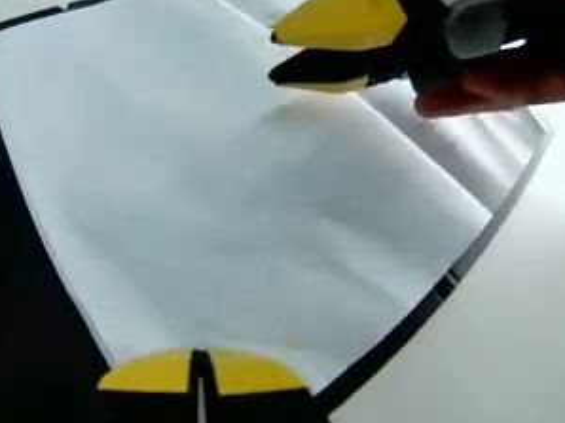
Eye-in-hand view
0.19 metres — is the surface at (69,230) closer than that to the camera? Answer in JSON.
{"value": true}
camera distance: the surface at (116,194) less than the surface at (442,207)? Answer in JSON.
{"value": true}
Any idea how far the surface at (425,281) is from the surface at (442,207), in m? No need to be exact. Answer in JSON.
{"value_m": 0.05}
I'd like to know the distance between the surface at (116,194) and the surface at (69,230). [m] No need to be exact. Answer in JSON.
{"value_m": 0.03}
